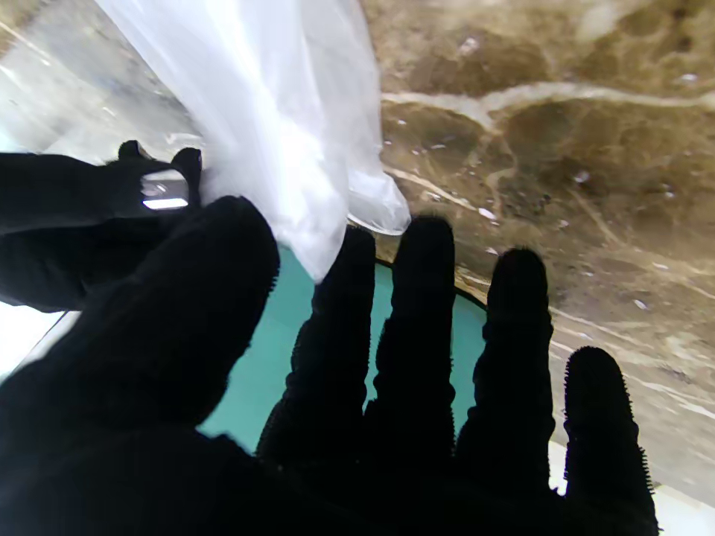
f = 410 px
Along the camera's viewing axis, point x=656, y=431 is 266 mm out.
The image puts point x=535, y=140 at a depth of 115 mm.
The distance between the camera and point x=450, y=35 comes out to 102 mm.
Point x=657, y=77 appears at a camera distance of 82 mm.
A string stretched from point x=444, y=176 to point x=450, y=35 would measure 57 mm.
In camera coordinates, point x=10, y=176 has a depth of 142 mm.
